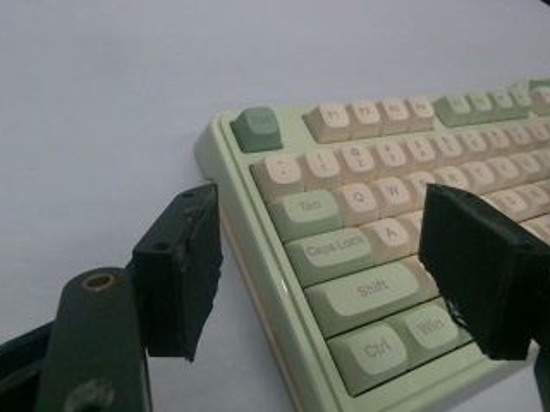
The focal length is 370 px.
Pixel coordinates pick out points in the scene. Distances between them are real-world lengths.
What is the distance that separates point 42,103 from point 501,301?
0.720ft

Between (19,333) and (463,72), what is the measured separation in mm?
360

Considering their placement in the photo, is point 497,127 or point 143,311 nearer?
point 143,311

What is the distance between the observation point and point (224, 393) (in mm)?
127

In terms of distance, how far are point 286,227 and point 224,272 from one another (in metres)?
0.036

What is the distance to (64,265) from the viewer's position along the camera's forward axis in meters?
0.144

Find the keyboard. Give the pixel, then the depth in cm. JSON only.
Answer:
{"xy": [349, 249], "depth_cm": 13.7}

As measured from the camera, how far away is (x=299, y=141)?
0.573 feet

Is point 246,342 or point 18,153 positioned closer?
point 246,342

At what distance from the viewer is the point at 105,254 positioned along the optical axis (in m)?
0.151

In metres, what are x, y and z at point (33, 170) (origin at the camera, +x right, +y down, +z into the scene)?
(-0.108, -0.016, 0.169)

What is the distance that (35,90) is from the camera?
0.660 feet

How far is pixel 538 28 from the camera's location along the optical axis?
1.468ft

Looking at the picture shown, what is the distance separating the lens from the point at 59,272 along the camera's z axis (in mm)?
142

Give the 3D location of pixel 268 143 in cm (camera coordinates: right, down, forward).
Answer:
(-0.3, -2.7, 16.4)

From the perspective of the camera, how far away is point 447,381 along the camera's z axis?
0.123 meters

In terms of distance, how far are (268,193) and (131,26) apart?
0.191 m

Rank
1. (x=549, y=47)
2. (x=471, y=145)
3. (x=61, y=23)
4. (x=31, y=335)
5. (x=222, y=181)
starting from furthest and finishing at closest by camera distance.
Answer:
(x=549, y=47) > (x=61, y=23) > (x=471, y=145) > (x=222, y=181) > (x=31, y=335)
